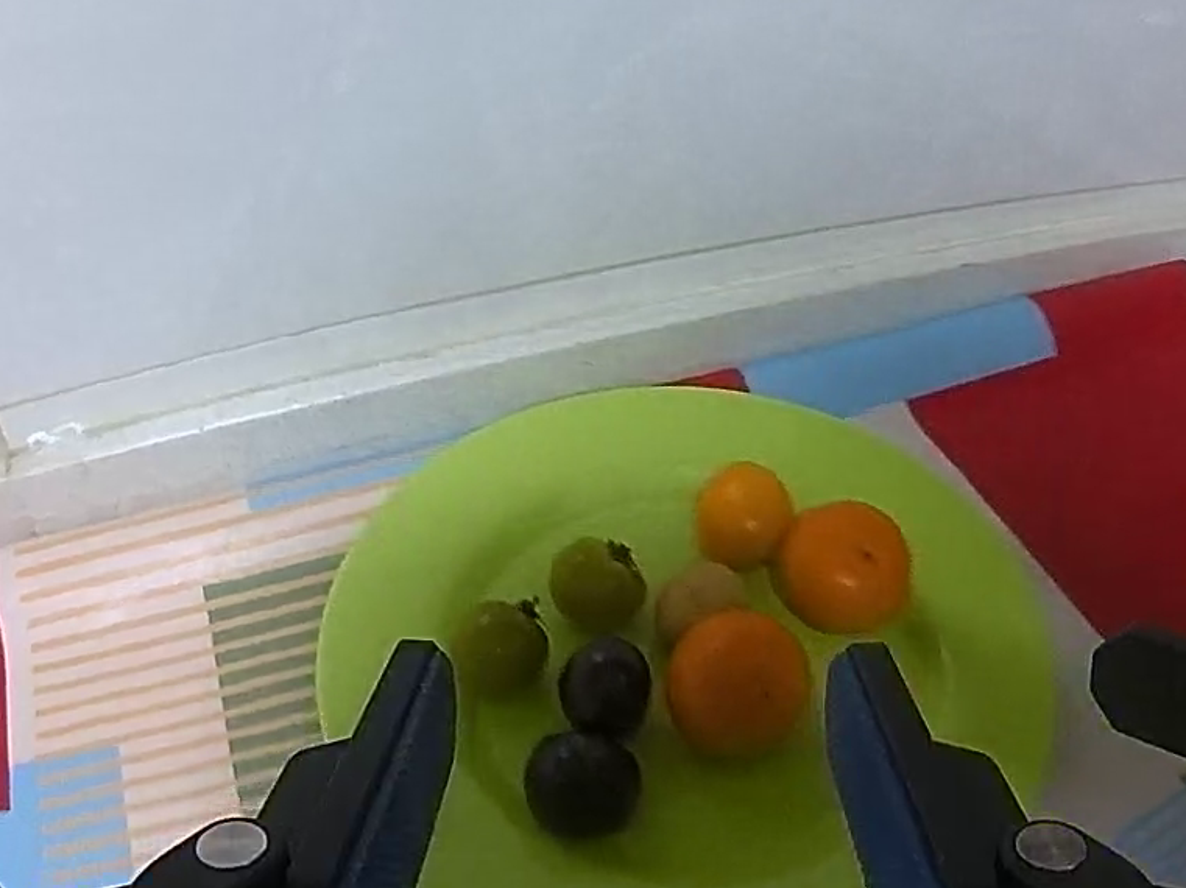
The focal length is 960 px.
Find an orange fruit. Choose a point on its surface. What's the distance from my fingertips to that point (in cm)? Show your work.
Where the fingertips would meet: at (638, 671), depth ≈ 13.1 cm
Orange fruit: at (837, 570), depth ≈ 27.3 cm
Forward = object depth − fingertip depth = 27.3 − 13.1 = 14.2 cm
Right of the fingertips ≈ 5.8 cm
Down from the fingertips ≈ 0.9 cm
Total distance = √(forward² + right² + down²) = √(14.2² + 5.8² + 0.9²) = 15.4 cm
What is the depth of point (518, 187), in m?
0.305
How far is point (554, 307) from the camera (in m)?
0.338
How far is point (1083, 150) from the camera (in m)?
0.402
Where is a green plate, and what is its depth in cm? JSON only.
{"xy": [733, 879], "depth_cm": 22.6}
